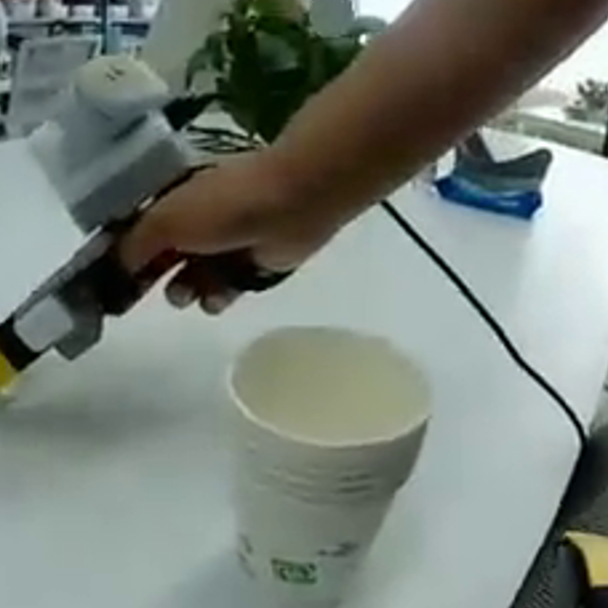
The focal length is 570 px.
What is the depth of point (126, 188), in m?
0.265
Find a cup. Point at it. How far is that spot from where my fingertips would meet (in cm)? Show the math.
Where the fingertips would meet: at (224, 509), depth ≈ 12.4 cm
Cup: at (334, 404), depth ≈ 21.5 cm
Forward = object depth - fingertip depth = 21.5 - 12.4 = 9.1 cm
Right of the fingertips ≈ 4.1 cm
Down from the fingertips ≈ -0.7 cm
Straight-line distance = sqrt(forward^2 + right^2 + down^2) = sqrt(9.1^2 + 4.1^2 + (-0.7)^2) = 10.0 cm
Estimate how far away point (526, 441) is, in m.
0.322
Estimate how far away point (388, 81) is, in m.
0.234
